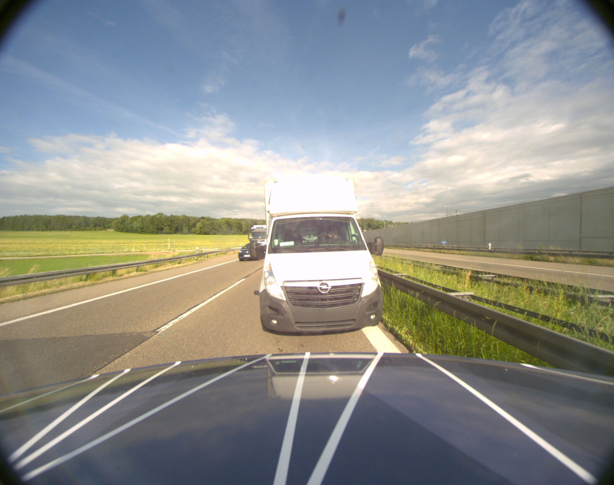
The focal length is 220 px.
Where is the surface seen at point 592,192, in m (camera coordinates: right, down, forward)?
(24.28, -4.51, 18.42)

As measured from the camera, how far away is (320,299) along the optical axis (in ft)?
9.72

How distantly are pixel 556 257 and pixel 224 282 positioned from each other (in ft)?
75.6

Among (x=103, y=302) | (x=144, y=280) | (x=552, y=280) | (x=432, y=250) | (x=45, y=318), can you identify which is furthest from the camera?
(x=432, y=250)

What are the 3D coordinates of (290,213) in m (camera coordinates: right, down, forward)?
(-0.35, -0.62, 4.24)

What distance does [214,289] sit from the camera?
315 inches

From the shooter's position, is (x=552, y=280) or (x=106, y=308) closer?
(x=106, y=308)

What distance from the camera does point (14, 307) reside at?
21.6 feet

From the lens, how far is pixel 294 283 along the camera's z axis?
3.05 meters

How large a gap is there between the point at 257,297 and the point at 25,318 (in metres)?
6.76

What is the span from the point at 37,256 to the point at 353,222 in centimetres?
6505

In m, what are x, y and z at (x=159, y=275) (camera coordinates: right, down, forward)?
(-8.83, 1.80, 12.78)

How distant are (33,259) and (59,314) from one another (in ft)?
178

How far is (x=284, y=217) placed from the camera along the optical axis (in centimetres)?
432

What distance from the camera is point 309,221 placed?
14.2 ft

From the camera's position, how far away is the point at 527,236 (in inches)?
941

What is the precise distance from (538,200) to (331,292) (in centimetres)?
3148

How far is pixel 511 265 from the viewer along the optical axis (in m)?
14.5

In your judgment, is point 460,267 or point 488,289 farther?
point 460,267

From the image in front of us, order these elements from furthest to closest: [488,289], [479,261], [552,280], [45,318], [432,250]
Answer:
1. [432,250]
2. [479,261]
3. [552,280]
4. [45,318]
5. [488,289]

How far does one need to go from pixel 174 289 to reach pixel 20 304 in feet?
13.8

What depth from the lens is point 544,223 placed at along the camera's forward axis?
22.2 meters

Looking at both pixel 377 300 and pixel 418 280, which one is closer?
pixel 377 300
